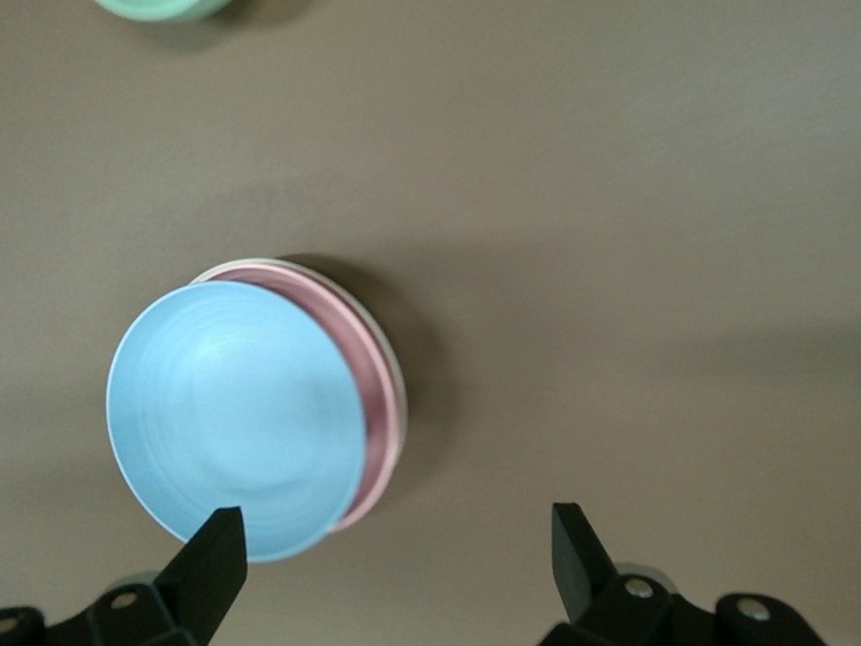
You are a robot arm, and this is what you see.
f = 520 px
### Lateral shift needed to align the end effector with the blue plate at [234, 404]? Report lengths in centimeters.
About 11.6 centimeters to the left, I think.

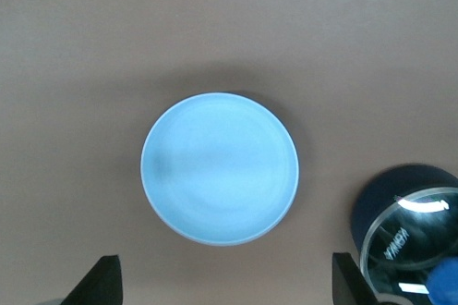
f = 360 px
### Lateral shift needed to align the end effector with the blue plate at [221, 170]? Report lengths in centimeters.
About 2.6 centimeters to the left, I think.

